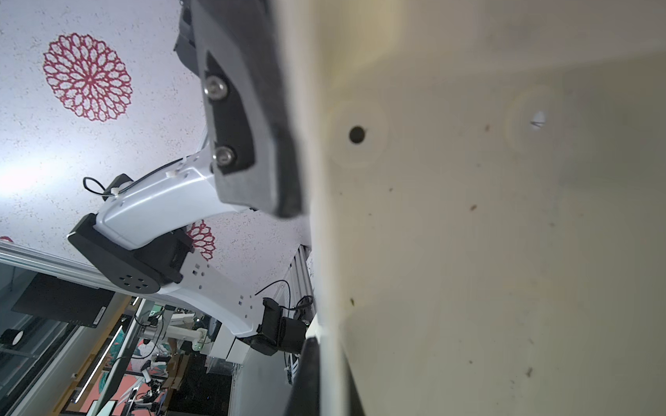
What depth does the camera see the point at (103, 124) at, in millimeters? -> About 616 millimeters.
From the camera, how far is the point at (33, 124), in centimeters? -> The camera is 58.3 centimeters from the point at (33, 124).
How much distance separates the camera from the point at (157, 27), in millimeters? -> That's 574 millimeters.
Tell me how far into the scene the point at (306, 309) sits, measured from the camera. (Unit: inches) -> Maybe 24.8 inches.
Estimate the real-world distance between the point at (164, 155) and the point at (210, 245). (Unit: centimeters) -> 27.5 centimeters or so.
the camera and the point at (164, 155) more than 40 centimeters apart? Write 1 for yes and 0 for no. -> 1
